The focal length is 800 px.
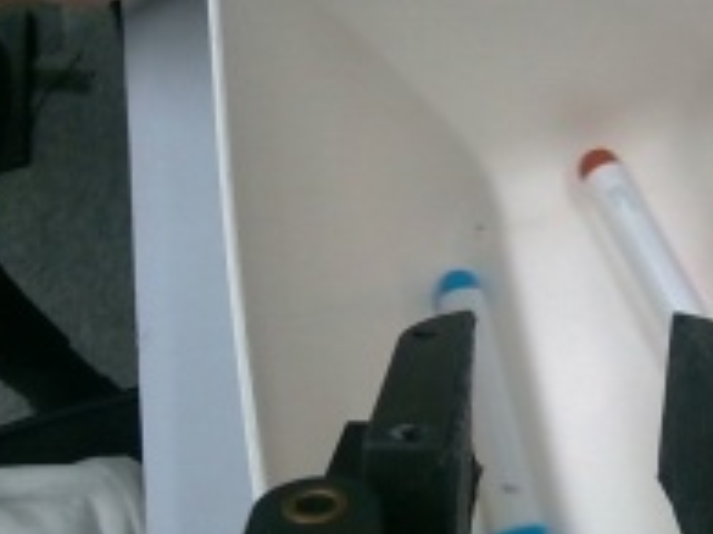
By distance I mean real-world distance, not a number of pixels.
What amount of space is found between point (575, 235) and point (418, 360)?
192 millimetres

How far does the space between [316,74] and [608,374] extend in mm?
128

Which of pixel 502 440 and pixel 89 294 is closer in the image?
pixel 502 440

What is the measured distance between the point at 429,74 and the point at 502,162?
0.050m

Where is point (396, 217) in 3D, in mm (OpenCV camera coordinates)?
(13, -15, 243)

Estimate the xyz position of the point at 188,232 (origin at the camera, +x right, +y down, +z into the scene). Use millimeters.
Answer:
(-63, -13, 327)

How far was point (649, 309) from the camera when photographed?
0.250 m

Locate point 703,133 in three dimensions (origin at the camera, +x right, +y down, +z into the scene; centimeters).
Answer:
(12.0, -4.7, 26.2)

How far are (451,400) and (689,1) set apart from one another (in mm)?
194

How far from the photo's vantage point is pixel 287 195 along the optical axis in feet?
0.546

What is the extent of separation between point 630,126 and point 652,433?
0.106 metres

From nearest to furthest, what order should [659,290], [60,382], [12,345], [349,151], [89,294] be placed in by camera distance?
[349,151]
[659,290]
[12,345]
[60,382]
[89,294]

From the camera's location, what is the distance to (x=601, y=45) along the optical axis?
240 millimetres

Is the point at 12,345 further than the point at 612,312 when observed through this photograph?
Yes

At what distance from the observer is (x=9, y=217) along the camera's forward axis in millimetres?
1289

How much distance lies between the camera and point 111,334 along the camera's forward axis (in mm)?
1152

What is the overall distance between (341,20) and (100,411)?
388mm

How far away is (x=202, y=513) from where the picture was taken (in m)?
0.277

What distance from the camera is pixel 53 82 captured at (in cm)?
139.2

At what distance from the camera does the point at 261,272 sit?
14.2cm

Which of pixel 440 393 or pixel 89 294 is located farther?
pixel 89 294

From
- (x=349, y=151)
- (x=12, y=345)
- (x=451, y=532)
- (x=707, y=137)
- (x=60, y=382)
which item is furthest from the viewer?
(x=60, y=382)

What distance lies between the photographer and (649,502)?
8.95 inches
